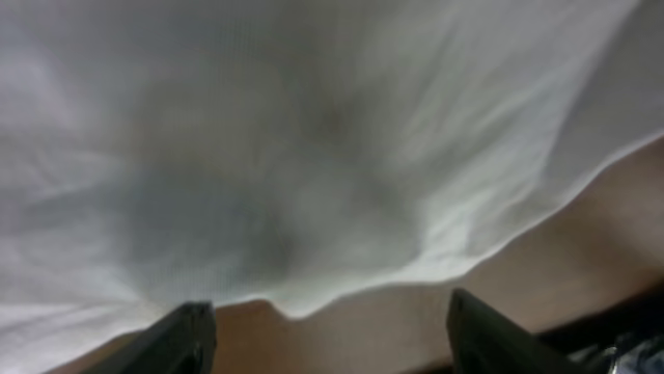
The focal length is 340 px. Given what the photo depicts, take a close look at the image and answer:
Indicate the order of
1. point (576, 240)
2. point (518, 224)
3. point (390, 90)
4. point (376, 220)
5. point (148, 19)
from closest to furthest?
1. point (148, 19)
2. point (390, 90)
3. point (376, 220)
4. point (518, 224)
5. point (576, 240)

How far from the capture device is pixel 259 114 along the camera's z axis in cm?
6.6

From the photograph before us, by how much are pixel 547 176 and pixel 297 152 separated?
0.090 meters

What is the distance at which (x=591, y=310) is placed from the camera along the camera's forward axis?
262 mm

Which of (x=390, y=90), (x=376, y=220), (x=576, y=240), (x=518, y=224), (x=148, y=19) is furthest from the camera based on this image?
(x=576, y=240)

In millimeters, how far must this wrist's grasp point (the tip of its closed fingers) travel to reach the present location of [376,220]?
28

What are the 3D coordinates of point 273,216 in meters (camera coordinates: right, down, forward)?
(-0.015, 0.007, 0.085)

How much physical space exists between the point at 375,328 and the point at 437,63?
121 mm

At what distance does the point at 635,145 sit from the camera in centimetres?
11.9

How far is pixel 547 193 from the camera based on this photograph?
0.121m

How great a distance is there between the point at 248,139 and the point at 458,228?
81 millimetres

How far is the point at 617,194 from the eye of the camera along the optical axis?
14.1cm

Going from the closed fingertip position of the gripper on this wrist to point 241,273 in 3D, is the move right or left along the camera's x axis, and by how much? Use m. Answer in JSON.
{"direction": "left", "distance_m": 0.025}

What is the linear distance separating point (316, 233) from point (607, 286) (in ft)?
0.798

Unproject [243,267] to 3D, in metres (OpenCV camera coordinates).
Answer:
(-0.025, 0.022, 0.094)

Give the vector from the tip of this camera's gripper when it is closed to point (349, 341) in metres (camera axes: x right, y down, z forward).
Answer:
(0.008, 0.035, 0.056)

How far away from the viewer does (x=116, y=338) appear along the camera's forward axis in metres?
0.097

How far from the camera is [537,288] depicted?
0.187 m

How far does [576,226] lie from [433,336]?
90mm

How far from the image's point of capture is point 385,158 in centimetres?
8.4

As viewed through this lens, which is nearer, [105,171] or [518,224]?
[105,171]

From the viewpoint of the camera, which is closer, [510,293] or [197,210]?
[197,210]

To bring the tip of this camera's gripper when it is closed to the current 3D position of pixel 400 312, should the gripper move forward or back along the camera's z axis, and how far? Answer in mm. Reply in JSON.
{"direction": "forward", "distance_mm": 53}

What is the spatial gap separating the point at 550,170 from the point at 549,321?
188 mm

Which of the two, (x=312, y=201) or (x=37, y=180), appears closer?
(x=37, y=180)

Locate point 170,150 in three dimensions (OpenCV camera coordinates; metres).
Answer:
(-0.031, -0.007, 0.064)

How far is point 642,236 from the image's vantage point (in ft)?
0.606
